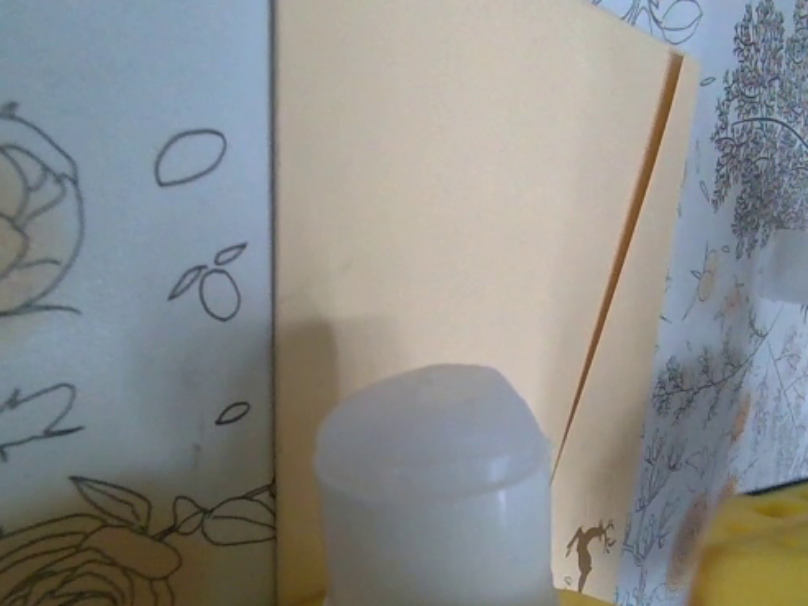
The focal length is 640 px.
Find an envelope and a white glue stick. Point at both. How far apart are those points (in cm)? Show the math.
Envelope: at (482, 151), depth ~ 9.3 cm
White glue stick: at (431, 456), depth ~ 5.3 cm
Difference in the image plane ~ 4.1 cm
Depth difference = 9.3 - 5.3 = 4.0 cm
Straight-line distance = sqrt(difference in the image plane**2 + depth difference**2) = sqrt(4.1**2 + 4.0**2) = 5.7 cm
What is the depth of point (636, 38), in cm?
12.0
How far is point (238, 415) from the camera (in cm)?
7.3
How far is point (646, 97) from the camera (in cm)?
12.8
